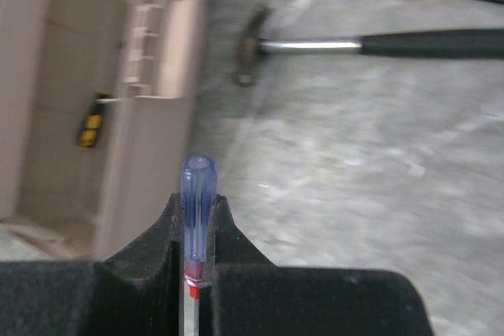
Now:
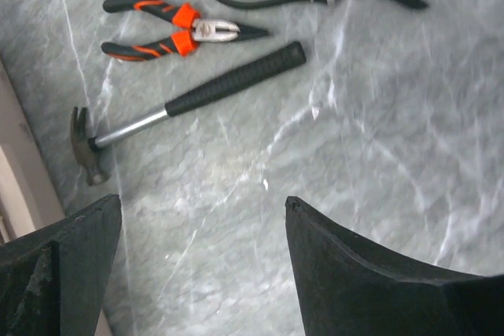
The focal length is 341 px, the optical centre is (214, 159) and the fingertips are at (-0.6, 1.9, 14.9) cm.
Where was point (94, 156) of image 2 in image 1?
[255, 57]
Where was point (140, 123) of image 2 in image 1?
[320, 45]
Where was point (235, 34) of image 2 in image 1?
out of view
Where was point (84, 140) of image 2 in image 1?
[254, 38]
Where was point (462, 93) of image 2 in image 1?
out of view
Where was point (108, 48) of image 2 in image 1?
out of view
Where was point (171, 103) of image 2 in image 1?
[371, 38]
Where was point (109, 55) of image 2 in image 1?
out of view
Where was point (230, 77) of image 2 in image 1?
[456, 35]
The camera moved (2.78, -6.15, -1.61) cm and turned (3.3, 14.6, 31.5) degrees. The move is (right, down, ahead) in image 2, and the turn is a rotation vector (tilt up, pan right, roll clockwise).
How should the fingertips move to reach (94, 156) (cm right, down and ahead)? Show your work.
Same point in image 1: (255, 57)
Lens distortion: small
Without the rotation = (255, 57) rotated by (-3.3, -14.6, -31.5) degrees = (117, 92)
Disparity in y = 92 − 156 = -64 px
Pixels from centre = 92 − 159 = -67 px
Depth = (focal length × move down − pixels from centre × move ahead) / disparity = (341 × (-6.15) − (-67) × (-1.61)) / (-64) = (-2097.15 − 107.87) / (-64) = -2205.02 / (-64) = 34.5 cm
Right of the camera = (x − centre x) × depth / focal length = (94 − 214) × 34.5 / 341 = -12.1 cm
Down from the camera = (y − centre y) × depth / focal length = (156 − 159) × 34.5 / 341 = -0.3 cm
From the fingertips = (right, down, depth) − fingertips = (-12.1, -0.3, 34.5) − (-0.6, 1.9, 14.9) = (-11.5, -2.2, 19.6) cm
If I closed now, would that point be between the fingertips? no
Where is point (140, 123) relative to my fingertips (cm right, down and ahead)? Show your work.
Same point in image 1: (320, 45)
Lens distortion: small
Without the rotation = (320, 45) rotated by (-3.3, -14.6, -31.5) degrees = (167, 54)
Disparity in y = 54 − 123 = -69 px
Pixels from centre = 54 − 159 = -105 px
Depth = (focal length × move down − pixels from centre × move ahead) / disparity = (341 × (-6.15) − (-105) × (-1.61)) / (-69) = (-2097.15 − 169.05) / (-69) = -2266.2 / (-69) = 32.8 cm
Right of the camera = (x − centre x) × depth / focal length = (140 − 214) × 32.8 / 341 = -7.1 cm
Down from the camera = (y − centre y) × depth / focal length = (123 − 159) × 32.8 / 341 = -3.5 cm
From the fingertips = (right, down, depth) − fingertips = (-7.1, -3.5, 32.8) − (-0.6, 1.9, 14.9) = (-6.5, -5.4, 17.9) cm
If I closed now, would that point be between the fingertips? no
